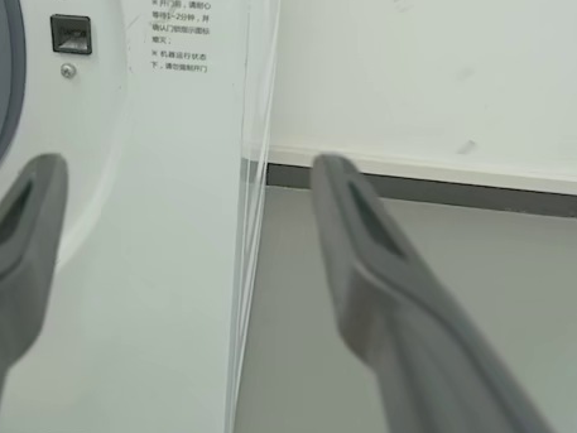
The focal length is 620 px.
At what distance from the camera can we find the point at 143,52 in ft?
1.003

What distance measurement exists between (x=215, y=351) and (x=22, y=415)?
7.63 inches

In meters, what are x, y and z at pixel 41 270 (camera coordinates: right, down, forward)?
(-0.036, 0.008, 0.088)

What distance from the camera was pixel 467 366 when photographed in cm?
7.8

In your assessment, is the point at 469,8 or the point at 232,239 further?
the point at 469,8

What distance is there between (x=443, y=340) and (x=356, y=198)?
0.095ft

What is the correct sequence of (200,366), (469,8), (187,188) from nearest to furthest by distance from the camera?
(187,188)
(200,366)
(469,8)

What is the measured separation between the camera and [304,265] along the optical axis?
0.923 m

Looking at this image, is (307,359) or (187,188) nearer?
(187,188)

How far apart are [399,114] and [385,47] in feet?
0.368

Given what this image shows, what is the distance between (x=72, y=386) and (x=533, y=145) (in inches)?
30.97

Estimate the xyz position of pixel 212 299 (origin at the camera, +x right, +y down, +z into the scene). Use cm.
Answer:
(-5.1, 5.3, 41.1)

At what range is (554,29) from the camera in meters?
0.901

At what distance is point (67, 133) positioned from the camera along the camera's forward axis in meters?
0.360

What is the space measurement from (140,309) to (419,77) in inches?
26.29

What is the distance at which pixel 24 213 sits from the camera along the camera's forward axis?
9.0 centimetres

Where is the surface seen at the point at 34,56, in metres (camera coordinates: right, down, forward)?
(-0.146, -0.092, 0.332)

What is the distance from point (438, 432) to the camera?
0.074 metres

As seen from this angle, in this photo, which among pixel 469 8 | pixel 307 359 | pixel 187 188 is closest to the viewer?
pixel 187 188

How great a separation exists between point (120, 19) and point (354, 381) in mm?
577

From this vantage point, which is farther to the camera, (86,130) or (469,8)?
(469,8)

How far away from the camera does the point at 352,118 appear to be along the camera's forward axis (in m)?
1.004

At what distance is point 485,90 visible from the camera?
95.8 cm
